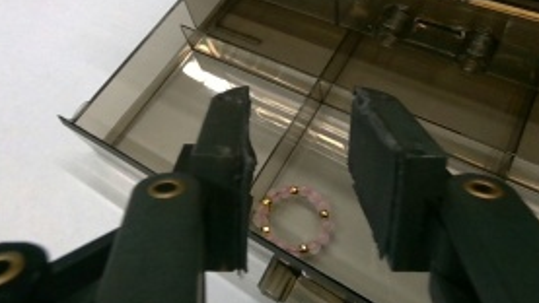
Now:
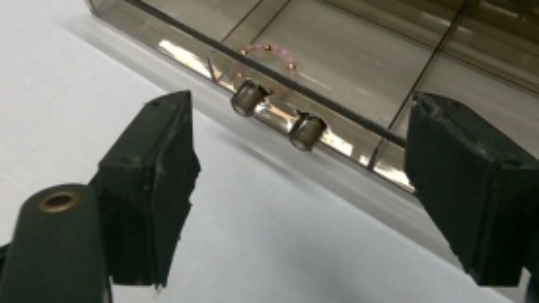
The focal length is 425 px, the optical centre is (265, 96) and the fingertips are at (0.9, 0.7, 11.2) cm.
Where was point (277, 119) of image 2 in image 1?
out of view
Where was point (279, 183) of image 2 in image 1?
out of view
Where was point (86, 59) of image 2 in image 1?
[95, 212]
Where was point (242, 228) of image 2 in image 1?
out of view
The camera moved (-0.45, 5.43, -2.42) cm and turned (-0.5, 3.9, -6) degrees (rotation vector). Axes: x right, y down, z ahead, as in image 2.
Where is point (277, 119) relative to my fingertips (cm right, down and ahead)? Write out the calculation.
Same point in image 1: out of view, so can't triangulate
Depth by eye ≈ 15.6 cm
Right of the camera = (x - centre x) * depth / focal length = (277 - 265) * 15.6 / 425 = 0.4 cm
Down from the camera = (y - centre y) * depth / focal length = (119 - 96) * 15.6 / 425 = 0.8 cm
From the fingertips = (right, down, depth) - fingertips = (0.4, 0.8, 15.6) - (0.9, 0.7, 11.2) = (-0.5, 0.1, 4.4) cm
Between the fingers? no
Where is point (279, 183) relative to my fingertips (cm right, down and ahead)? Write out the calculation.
Same point in image 1: out of view, so can't triangulate
Depth by eye ≈ 15.3 cm
Right of the camera = (x - centre x) * depth / focal length = (279 - 265) * 15.3 / 425 = 0.5 cm
Down from the camera = (y - centre y) * depth / focal length = (183 - 96) * 15.3 / 425 = 3.1 cm
From the fingertips = (right, down, depth) - fingertips = (0.5, 3.1, 15.3) - (0.9, 0.7, 11.2) = (-0.4, 2.4, 4.1) cm
Between the fingers? no
